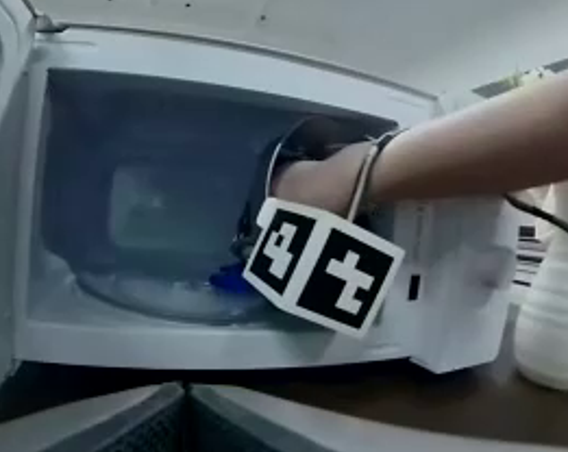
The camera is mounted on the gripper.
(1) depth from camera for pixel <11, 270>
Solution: It's 6.3 inches away.
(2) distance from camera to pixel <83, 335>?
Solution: I'd say 7.5 inches.
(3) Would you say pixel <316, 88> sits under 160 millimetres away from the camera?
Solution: Nope
